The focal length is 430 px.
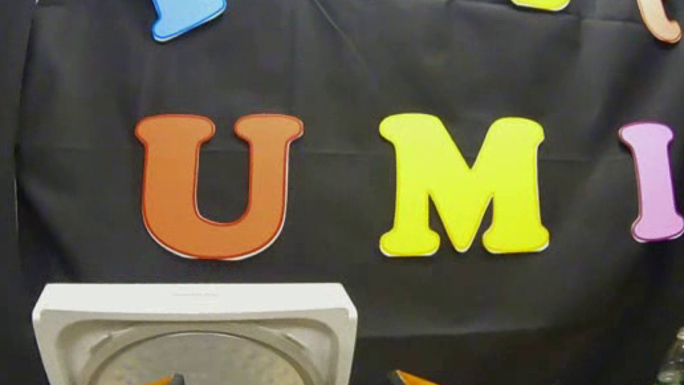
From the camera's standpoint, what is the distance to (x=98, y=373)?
0.221 m

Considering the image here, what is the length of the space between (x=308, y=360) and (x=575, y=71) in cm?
81.5

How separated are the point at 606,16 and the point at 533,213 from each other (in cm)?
54.8

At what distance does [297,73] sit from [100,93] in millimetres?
387

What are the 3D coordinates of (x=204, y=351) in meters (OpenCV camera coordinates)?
(-0.087, 0.117, 0.247)

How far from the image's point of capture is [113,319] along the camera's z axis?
0.716 ft

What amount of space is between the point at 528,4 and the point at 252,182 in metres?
0.701

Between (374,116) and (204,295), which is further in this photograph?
(374,116)

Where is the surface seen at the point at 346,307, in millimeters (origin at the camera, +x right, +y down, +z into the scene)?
(4, 86, 271)

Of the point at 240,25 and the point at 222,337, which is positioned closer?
the point at 222,337

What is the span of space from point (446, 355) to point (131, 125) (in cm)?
77.1

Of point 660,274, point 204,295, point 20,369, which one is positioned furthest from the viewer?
point 660,274

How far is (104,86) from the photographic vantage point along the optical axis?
704 millimetres

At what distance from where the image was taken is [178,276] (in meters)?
0.695

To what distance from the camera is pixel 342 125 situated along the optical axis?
745 millimetres

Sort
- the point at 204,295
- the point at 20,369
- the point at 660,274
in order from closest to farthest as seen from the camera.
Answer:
the point at 204,295
the point at 20,369
the point at 660,274

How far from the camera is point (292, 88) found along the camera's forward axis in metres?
0.744

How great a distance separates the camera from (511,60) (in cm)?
75.1

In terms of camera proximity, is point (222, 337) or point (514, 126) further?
point (514, 126)

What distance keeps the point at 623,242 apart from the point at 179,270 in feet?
2.876

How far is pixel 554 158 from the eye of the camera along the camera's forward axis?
753 mm

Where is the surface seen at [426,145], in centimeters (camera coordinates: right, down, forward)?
(15.2, -9.6, 74.8)

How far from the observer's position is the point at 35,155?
2.118ft
